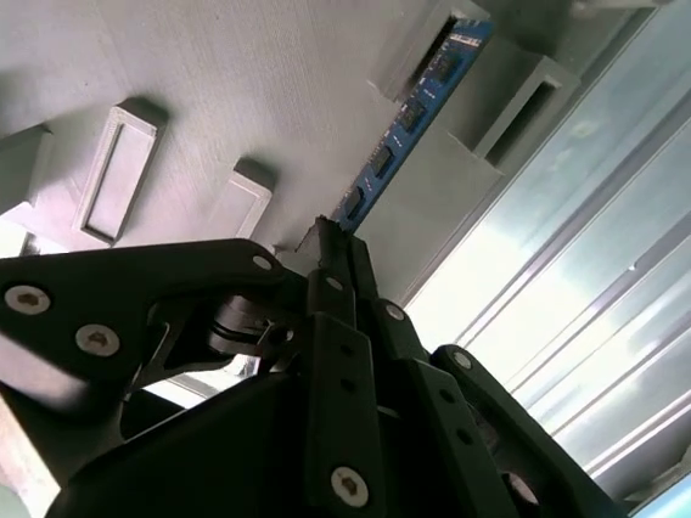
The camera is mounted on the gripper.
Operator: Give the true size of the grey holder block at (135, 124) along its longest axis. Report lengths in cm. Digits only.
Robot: 5.8
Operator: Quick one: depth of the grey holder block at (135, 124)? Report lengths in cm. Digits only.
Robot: 17.2
